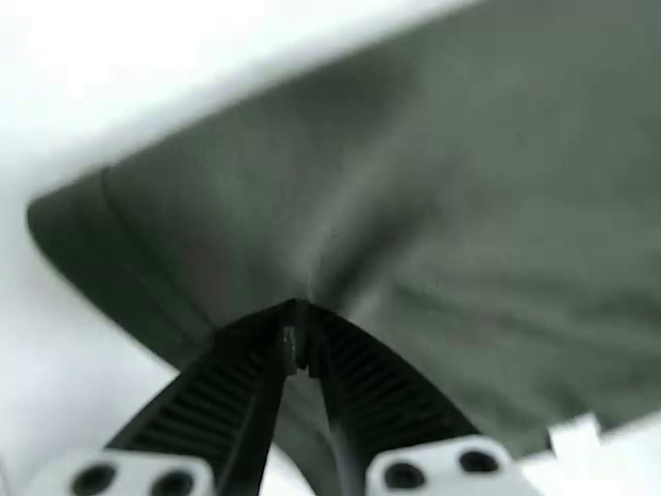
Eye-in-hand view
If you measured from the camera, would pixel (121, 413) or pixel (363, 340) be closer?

pixel (363, 340)

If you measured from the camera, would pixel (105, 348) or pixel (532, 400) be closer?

pixel (105, 348)

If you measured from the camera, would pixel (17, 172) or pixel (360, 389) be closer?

pixel (360, 389)

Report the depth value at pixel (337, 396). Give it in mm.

96

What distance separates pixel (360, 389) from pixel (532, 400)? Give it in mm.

110

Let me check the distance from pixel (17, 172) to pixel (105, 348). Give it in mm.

60

